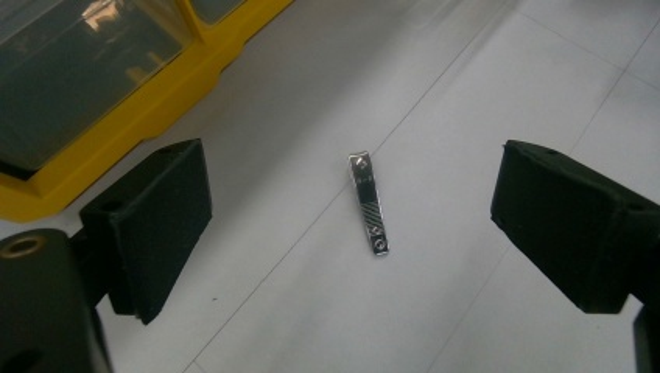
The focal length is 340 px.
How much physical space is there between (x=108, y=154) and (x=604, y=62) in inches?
12.55

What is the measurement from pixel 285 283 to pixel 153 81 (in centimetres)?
13.6

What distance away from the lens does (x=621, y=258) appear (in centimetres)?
6.5

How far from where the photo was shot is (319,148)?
8.07 inches

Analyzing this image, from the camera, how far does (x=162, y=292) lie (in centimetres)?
7.6

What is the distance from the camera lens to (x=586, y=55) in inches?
9.09

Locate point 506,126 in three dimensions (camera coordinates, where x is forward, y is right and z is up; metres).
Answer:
(0.212, 0.111, 0.038)

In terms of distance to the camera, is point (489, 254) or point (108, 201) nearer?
point (108, 201)

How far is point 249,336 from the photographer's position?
17.0 centimetres

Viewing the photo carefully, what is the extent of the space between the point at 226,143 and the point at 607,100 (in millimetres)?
247

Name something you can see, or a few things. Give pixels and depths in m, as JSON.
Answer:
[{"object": "small silver nail clipper", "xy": [369, 204], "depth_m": 0.186}]

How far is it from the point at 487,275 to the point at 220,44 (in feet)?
0.661

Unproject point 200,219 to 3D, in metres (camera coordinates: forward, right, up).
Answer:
(0.093, -0.036, -0.009)

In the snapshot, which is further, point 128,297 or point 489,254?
point 489,254

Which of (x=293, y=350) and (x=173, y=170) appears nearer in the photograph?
(x=173, y=170)

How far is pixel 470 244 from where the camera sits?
0.612ft

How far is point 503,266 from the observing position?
7.20 inches

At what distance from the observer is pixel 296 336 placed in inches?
6.69
